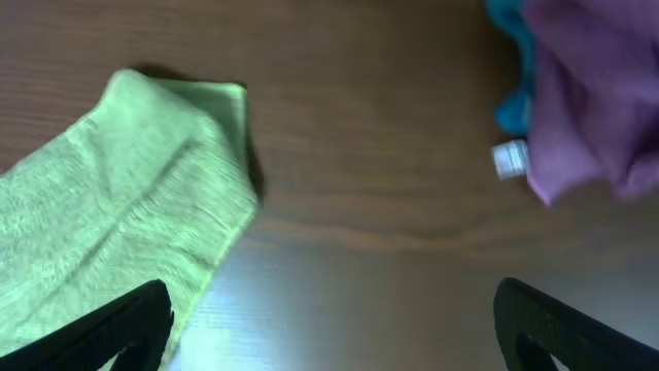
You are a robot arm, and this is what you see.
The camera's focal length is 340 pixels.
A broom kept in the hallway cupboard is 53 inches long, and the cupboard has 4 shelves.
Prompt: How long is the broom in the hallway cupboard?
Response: 53 inches

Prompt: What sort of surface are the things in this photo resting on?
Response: They are resting on a dark brown surface that looks like wood.

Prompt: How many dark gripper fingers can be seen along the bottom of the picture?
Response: Two dark gripper fingers can be seen.

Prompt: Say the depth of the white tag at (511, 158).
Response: Close to 26.0 cm.

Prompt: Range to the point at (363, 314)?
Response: 27.0 cm or so.

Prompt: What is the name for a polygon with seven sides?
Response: A polygon with seven sides is called a heptagon.

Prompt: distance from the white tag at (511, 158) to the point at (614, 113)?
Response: They're about 6.7 cm apart.

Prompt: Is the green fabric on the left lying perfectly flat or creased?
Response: Creased

